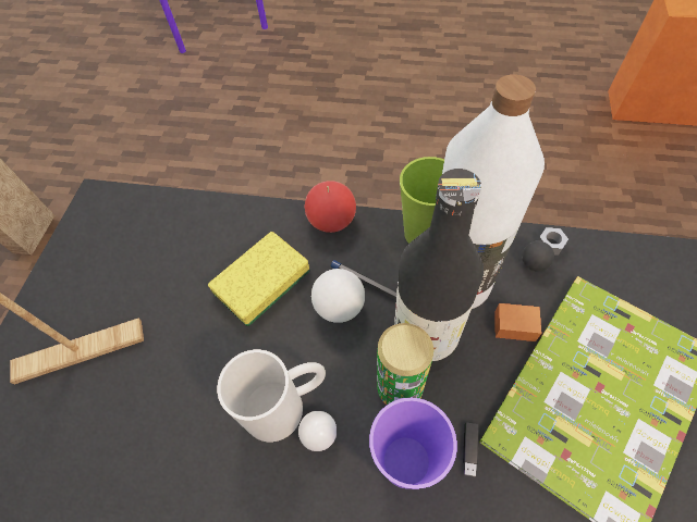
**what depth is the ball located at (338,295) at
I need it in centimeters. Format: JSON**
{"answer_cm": 56.6}

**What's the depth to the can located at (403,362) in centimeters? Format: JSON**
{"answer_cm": 44.7}

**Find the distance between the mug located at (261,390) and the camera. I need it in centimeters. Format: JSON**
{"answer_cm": 57.2}

